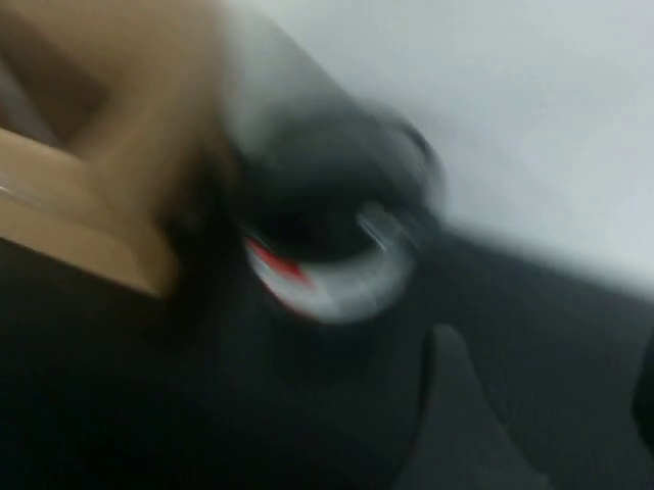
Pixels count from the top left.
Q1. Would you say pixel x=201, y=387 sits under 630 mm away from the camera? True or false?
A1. true

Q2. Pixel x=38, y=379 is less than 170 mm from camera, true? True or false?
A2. false

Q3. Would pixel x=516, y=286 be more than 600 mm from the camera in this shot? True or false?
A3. false

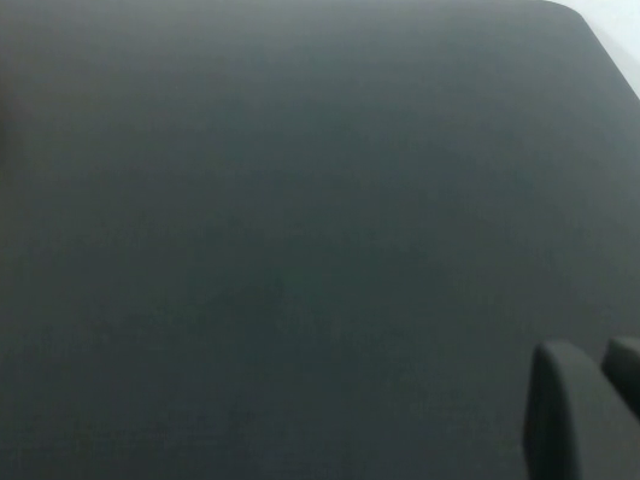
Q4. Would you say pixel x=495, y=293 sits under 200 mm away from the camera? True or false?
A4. false

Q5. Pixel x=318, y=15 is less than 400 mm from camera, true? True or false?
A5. false

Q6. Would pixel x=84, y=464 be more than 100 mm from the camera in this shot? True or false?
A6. true

